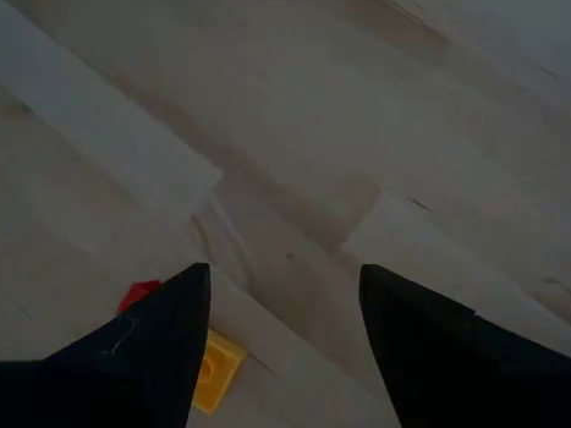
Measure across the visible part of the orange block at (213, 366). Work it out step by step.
True size ~ 3.4 cm
Edge pixels: (194, 402), (228, 341)
Size in the image = sqrt((228 - 194)**2 + (402 - 341)**2) = 70 px
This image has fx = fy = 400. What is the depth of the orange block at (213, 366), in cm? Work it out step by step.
Depth = focal length * true size / size in the image = 400 * 3.4 / 70 = 19.4 cm
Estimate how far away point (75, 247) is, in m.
0.248
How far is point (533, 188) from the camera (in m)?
0.209
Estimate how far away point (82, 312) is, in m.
0.241
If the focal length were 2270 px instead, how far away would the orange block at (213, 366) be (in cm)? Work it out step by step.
Depth = focal length * true size / size in the image = 2270 * 3.4 / 70 = 110.3 cm
